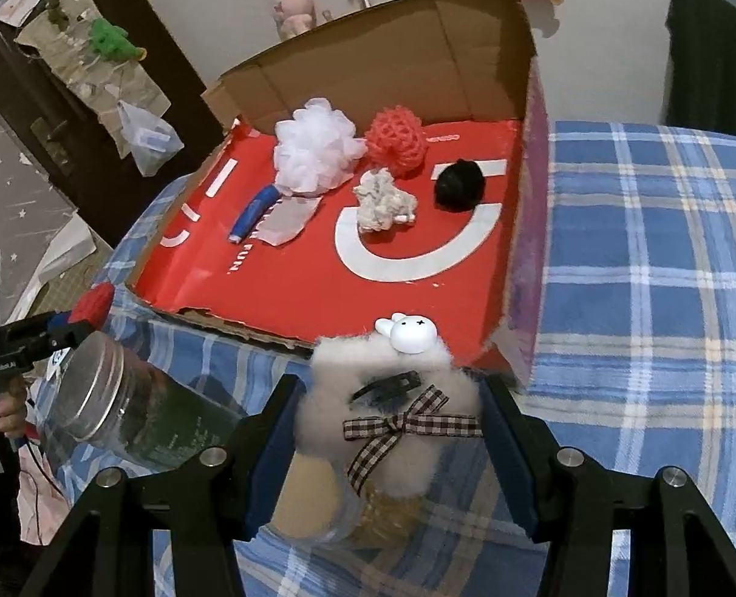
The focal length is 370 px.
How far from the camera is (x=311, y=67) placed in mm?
337

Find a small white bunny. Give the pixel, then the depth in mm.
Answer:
(410, 332), 122 mm

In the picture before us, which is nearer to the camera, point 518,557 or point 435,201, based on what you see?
point 518,557

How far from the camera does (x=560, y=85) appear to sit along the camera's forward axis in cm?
94.1

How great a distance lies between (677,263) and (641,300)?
0.132 feet

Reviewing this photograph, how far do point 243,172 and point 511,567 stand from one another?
0.452m

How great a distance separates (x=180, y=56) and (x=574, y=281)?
5.922 feet

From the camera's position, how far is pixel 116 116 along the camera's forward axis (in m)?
1.062

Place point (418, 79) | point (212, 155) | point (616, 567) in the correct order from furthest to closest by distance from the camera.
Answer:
1. point (212, 155)
2. point (418, 79)
3. point (616, 567)

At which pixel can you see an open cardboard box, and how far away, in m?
[330,320], 0.264 m

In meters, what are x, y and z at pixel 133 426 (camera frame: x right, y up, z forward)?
(-0.116, -0.063, 0.150)

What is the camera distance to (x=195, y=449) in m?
0.179

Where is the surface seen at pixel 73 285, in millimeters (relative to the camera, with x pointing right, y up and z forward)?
(-1015, 35, 997)

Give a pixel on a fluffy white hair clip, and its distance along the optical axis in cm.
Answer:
[393, 422], 10.2 cm

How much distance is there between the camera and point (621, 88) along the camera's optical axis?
84.1cm

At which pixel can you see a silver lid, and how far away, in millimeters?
(88,386), 134 millimeters

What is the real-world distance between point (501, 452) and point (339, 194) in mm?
300

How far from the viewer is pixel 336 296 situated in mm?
274

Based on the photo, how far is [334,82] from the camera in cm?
34.7

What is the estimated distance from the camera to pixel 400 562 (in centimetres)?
15.4

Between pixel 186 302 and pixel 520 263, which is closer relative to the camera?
pixel 520 263
